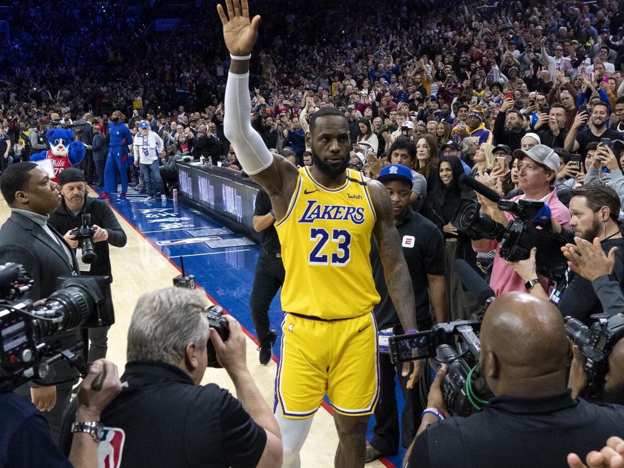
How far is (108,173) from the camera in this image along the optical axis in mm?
18517

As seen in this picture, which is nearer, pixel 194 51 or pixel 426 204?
pixel 426 204

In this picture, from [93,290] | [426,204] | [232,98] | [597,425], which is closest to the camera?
[597,425]

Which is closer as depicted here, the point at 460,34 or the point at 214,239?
the point at 214,239

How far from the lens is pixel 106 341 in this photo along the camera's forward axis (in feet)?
19.5

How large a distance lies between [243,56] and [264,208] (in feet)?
10.1

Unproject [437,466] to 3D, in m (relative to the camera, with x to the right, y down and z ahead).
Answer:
(0.32, 0.59, 1.84)

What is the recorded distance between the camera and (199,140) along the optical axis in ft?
55.0

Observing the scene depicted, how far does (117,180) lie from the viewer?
2057 cm

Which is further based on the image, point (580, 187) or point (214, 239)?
point (214, 239)

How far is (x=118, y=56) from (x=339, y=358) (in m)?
31.7

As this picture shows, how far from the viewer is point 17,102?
28.7 metres

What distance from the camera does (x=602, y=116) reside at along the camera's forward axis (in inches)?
300

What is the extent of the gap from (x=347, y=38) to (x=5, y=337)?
2751cm

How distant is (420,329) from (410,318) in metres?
1.20

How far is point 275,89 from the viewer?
2596cm

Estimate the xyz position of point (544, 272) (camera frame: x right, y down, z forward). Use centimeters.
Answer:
(121, 20, 382)

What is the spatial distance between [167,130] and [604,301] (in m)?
17.7

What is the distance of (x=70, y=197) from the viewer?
569cm

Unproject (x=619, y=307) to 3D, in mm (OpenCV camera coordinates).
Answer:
(1277, 306, 3023)

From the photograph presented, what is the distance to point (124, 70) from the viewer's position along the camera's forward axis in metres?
32.6

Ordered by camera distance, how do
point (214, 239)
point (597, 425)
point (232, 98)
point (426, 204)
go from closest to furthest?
1. point (597, 425)
2. point (232, 98)
3. point (426, 204)
4. point (214, 239)

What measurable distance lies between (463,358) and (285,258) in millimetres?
1727
